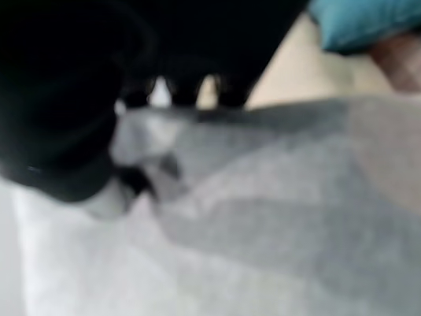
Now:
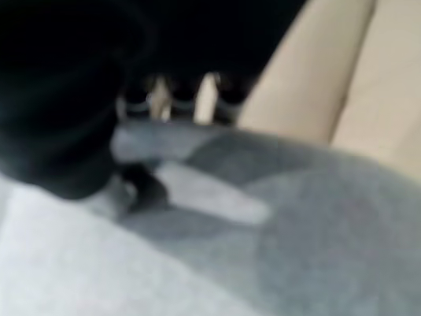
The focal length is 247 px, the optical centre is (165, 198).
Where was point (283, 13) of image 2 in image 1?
on the gripper
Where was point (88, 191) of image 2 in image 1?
on the gripper
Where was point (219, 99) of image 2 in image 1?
on the gripper
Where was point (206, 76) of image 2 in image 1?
on the gripper
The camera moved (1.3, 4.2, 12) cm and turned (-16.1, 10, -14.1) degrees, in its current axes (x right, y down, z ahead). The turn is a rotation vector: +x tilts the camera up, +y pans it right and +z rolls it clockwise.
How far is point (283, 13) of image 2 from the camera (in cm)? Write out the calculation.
Match in image 1: it moves with the camera, so can't triangulate
Depth by eye ~ 6.8 cm
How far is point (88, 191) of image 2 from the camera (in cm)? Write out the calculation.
Match in image 1: it moves with the camera, so can't triangulate
Depth by eye ~ 8.5 cm
